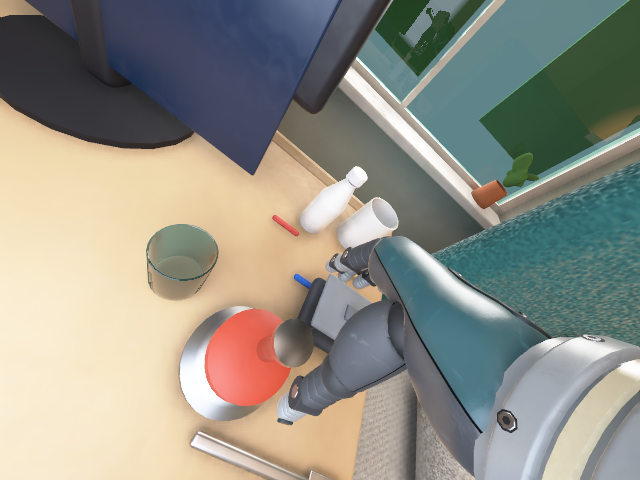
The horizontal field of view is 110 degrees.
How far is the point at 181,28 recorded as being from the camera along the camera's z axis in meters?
0.259

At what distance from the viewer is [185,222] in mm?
334

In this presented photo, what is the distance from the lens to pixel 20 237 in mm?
234

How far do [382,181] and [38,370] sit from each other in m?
1.167

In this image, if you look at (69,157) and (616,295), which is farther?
(616,295)

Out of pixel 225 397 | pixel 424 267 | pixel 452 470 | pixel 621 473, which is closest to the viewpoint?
pixel 621 473

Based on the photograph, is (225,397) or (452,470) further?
(452,470)

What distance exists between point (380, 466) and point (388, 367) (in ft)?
2.283

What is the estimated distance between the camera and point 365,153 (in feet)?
3.495

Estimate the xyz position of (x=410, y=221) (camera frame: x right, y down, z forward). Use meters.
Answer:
(0.500, -0.102, 1.240)

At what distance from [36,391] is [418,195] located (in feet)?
4.060

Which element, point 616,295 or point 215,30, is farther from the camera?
point 616,295

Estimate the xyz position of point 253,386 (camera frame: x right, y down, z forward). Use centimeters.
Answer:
(-6.4, 14.0, 21.5)

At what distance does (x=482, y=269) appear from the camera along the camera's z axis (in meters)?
0.493

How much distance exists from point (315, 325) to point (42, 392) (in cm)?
26.1

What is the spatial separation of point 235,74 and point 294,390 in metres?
0.335

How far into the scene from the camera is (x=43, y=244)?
9.49 inches

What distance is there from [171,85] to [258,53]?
149mm

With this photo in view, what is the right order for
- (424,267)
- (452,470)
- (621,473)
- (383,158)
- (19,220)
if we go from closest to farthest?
(621,473)
(424,267)
(19,220)
(452,470)
(383,158)

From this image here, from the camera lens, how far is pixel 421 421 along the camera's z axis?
0.616 metres

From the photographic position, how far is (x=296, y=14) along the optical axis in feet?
0.716

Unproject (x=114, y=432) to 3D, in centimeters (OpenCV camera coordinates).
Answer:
(-19.2, 18.0, 21.0)

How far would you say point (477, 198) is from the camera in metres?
0.997
